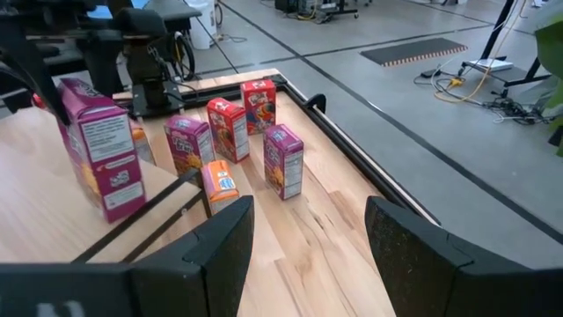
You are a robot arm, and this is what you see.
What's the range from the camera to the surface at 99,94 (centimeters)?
about 26.7 centimeters
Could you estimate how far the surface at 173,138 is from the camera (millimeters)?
about 533 millimeters
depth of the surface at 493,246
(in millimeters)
about 1471 millimeters
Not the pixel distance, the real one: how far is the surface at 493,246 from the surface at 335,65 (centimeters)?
about 243.5 centimeters
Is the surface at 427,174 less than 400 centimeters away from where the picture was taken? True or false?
true
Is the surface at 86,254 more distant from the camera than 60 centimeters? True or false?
false
